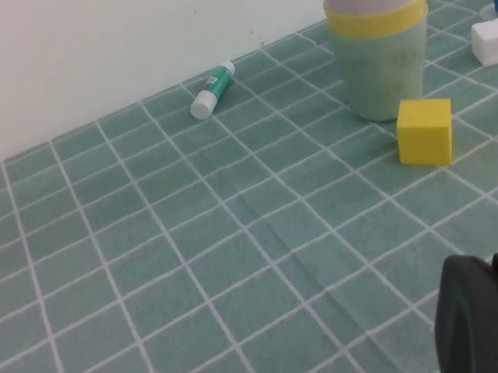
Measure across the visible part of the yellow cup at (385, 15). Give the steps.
Physical size ≈ 7.3 cm
Edges: (329, 27), (426, 7)
Size in pixels = √((426 - 329)² + (27 - 7)²) = 99 px
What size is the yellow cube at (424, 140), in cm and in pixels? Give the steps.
Physical size ≈ 4.8 cm
Edges: (424, 99), (424, 164)
Size in pixels = 164 - 99 = 65 px
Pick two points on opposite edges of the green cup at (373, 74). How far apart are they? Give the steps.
Physical size ≈ 6.7 cm
Edges: (344, 81), (424, 64)
Size in pixels = √((424 - 344)² + (81 - 64)²) = 82 px
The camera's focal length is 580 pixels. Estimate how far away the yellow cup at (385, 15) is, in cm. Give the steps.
Distance = focal length × physical size / size in pixels = 580 × 7.3 / 99 = 42.8 cm
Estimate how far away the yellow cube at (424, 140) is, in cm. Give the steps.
Distance = focal length × physical size / size in pixels = 580 × 4.8 / 65 = 42.8 cm
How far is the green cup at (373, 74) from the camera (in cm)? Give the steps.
Distance = focal length × physical size / size in pixels = 580 × 6.7 / 82 = 47.4 cm
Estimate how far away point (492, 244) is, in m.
0.355
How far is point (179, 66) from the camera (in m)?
0.625
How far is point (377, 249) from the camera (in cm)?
37.3
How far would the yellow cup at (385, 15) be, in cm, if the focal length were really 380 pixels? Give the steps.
Distance = focal length × physical size / size in pixels = 380 × 7.3 / 99 = 28.0 cm
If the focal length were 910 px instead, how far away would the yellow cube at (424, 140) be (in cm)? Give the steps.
Distance = focal length × physical size / size in pixels = 910 × 4.8 / 65 = 67.2 cm
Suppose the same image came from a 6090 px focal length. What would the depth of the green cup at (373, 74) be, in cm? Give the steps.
Distance = focal length × physical size / size in pixels = 6090 × 6.7 / 82 = 497.6 cm
